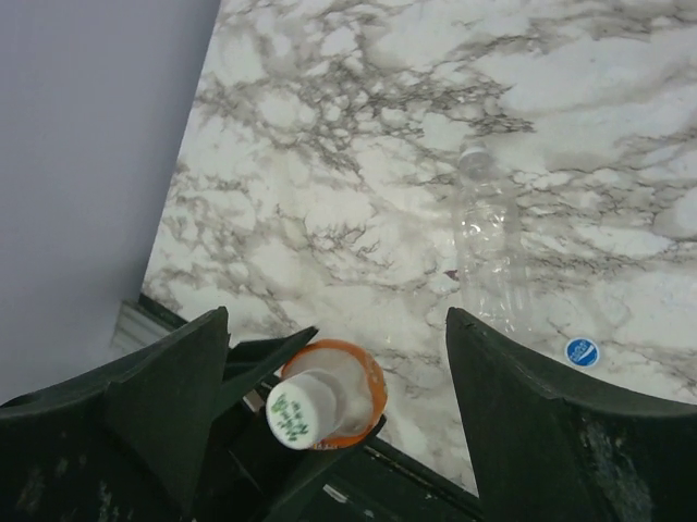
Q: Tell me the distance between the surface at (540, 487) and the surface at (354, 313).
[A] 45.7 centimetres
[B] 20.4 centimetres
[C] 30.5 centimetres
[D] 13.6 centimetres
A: A
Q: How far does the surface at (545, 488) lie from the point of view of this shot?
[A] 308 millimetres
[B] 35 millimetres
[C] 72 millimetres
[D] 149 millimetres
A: C
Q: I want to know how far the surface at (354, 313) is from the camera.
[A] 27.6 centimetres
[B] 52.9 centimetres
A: B
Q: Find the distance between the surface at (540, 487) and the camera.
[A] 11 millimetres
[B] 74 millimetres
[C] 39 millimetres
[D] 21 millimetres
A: B
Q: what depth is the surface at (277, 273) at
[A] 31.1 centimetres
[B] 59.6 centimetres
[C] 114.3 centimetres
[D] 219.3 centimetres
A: B
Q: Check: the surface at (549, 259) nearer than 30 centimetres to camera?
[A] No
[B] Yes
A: A
